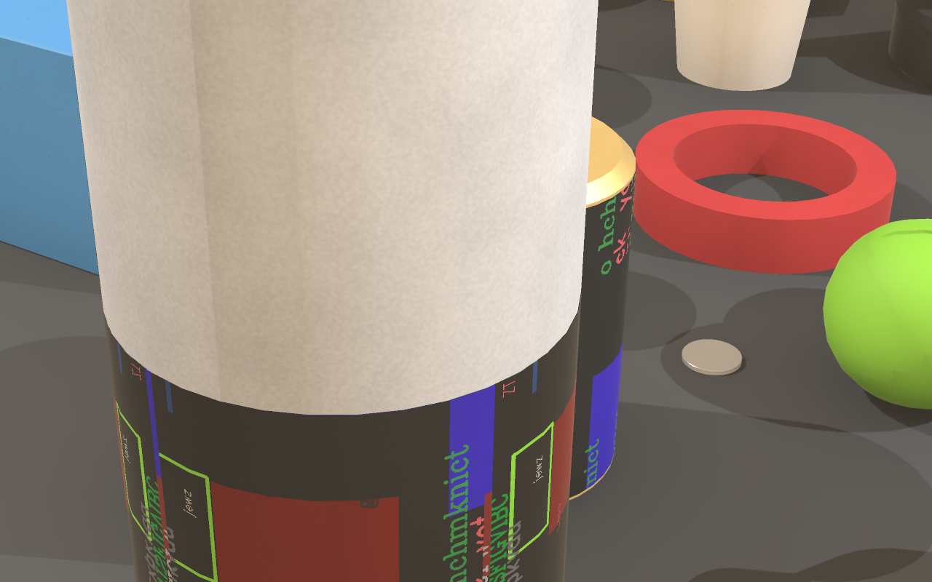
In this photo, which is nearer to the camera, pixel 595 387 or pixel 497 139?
pixel 497 139

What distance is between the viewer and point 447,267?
0.791ft

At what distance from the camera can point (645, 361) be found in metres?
0.55

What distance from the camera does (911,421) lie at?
52.3 centimetres

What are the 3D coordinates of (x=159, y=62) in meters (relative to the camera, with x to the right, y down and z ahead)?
(-0.045, -0.033, 0.226)

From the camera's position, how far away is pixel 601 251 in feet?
1.44

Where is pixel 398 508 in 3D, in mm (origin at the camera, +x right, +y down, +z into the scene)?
(-11, 37, 261)

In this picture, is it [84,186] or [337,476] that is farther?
[84,186]

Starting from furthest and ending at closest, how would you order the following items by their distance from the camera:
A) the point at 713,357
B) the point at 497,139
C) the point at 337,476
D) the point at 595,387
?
the point at 713,357 > the point at 595,387 > the point at 337,476 > the point at 497,139

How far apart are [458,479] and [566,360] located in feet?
0.10

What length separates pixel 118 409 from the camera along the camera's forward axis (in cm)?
28.1

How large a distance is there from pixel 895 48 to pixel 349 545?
0.61 metres

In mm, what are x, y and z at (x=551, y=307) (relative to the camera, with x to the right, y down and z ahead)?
(15, 3, 263)

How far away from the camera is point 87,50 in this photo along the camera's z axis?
9.43 inches

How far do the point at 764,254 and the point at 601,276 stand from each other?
0.18 metres

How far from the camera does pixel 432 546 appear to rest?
0.27m

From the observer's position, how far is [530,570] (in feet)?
0.95

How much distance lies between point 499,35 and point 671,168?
16.47 inches

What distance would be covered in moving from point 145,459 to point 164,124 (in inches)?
2.77

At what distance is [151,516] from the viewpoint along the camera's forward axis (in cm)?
28.0

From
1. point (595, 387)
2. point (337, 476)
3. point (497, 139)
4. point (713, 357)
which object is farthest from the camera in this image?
point (713, 357)

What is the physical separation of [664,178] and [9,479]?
28.5 centimetres
